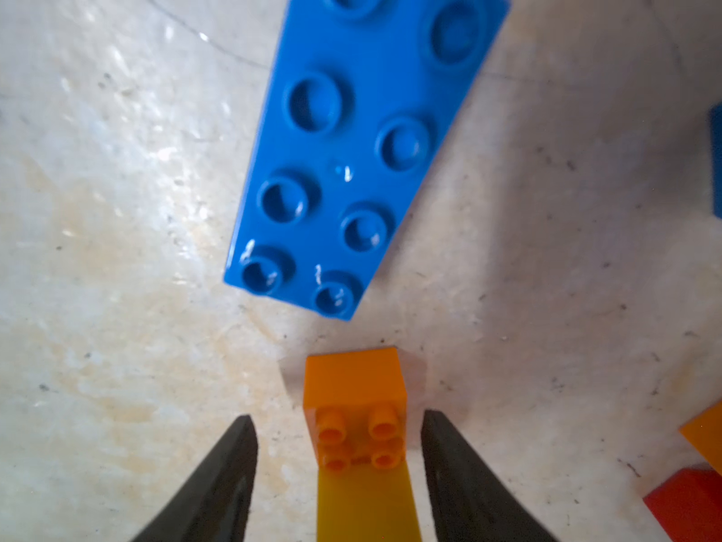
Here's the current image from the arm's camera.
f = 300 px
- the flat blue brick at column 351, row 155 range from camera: 57 mm.
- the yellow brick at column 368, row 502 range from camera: 97 mm.
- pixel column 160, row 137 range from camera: 69 mm.
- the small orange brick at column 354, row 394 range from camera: 93 mm.
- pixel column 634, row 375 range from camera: 131 mm.
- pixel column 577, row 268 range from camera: 101 mm.
